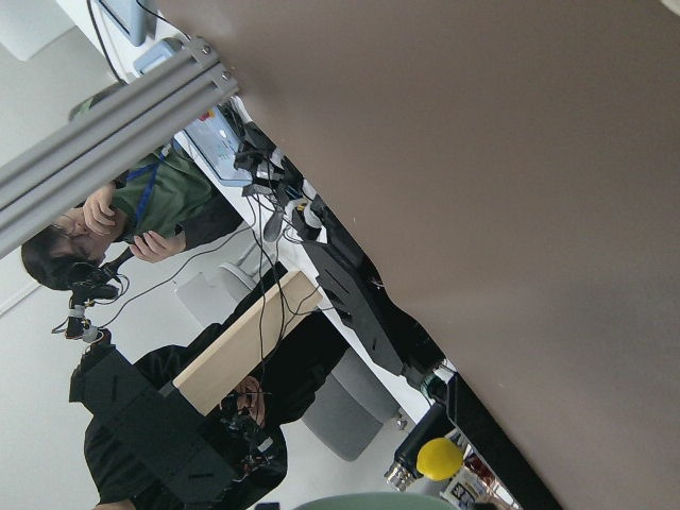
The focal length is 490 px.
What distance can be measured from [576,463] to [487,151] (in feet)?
1.51

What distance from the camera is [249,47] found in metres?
0.50

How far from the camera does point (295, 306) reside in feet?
3.95

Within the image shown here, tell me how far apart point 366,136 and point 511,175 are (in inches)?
5.92

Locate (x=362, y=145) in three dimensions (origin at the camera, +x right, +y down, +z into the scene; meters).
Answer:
(0.021, -0.108, 0.473)

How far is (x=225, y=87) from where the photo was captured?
55.8cm

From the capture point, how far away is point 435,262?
0.53 meters

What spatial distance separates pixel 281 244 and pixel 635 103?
98.2cm

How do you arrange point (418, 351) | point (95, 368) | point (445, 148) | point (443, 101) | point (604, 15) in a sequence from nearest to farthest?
point (604, 15), point (443, 101), point (445, 148), point (418, 351), point (95, 368)

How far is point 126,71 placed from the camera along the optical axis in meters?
1.15

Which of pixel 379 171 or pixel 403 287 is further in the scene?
pixel 403 287

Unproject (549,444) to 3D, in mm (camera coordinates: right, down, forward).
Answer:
(269, 240, 635)

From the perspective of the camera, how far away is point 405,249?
552 mm

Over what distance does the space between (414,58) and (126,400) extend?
3.265 feet

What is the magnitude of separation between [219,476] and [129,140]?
87.3 centimetres

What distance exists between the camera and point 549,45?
0.28 metres

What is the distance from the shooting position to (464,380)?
69.3 centimetres

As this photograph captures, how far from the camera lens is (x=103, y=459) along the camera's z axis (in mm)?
1484

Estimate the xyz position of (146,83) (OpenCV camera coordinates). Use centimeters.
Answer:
(-20.4, -18.4, 51.9)

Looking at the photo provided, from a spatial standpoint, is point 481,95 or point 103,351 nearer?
point 481,95

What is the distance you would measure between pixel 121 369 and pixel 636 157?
107.0 cm

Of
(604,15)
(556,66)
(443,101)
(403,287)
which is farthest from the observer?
(403,287)

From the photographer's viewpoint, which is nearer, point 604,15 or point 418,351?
point 604,15
